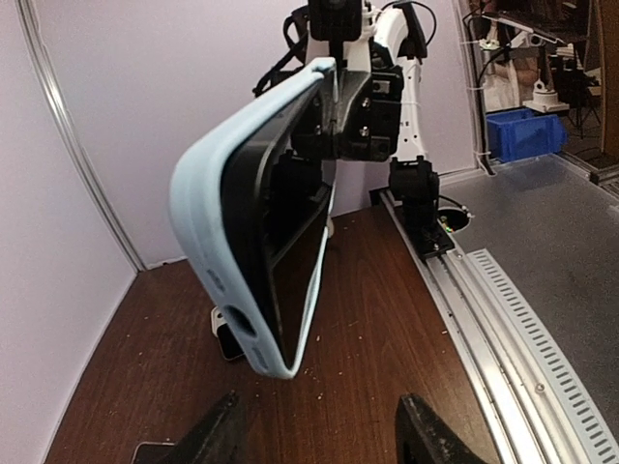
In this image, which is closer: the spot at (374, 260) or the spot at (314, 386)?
Between the spot at (374, 260) and the spot at (314, 386), the one more in the foreground is the spot at (314, 386).
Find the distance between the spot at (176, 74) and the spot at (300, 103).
Straight-line distance, the spot at (176, 74) to the spot at (300, 103): 729mm.
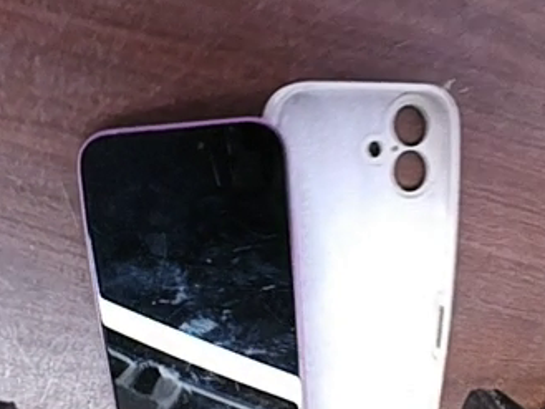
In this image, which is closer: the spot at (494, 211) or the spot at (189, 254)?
Between the spot at (494, 211) and the spot at (189, 254), the one more in the foreground is the spot at (189, 254).
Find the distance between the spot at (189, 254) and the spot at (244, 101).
Straight-line distance, the spot at (189, 254) to the spot at (244, 101): 57mm.
